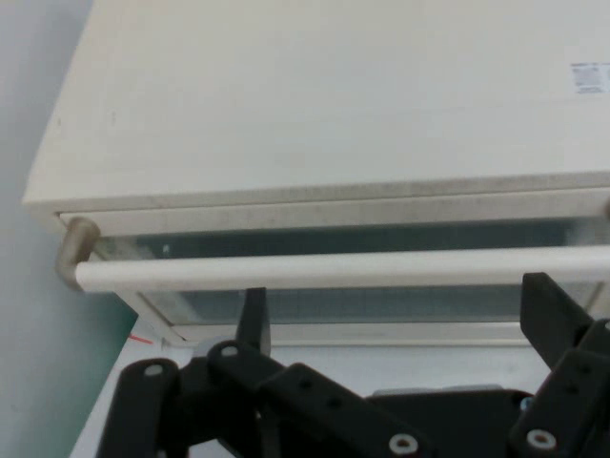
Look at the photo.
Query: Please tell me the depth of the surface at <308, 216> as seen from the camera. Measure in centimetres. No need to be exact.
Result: 40 cm.
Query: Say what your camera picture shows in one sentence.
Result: It shows a black gripper in front of a white box-like unit with a long white bar across its glass-like front panel.
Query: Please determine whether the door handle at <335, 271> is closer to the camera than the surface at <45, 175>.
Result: Yep.
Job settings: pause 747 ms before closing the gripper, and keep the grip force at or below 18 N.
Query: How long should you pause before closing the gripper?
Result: I should pause for 747 ms before closing the gripper.
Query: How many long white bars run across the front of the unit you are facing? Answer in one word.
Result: One
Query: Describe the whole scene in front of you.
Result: A white, box-like cabinet or appliance with a glass-like panel in its front fills most of the view, and a long white bar runs across that front on a metallic bracket. Black gripper parts reach in from the bottom edge, over a white surface. A pale wall is on the left, and a small printed label is on the white top at the right.
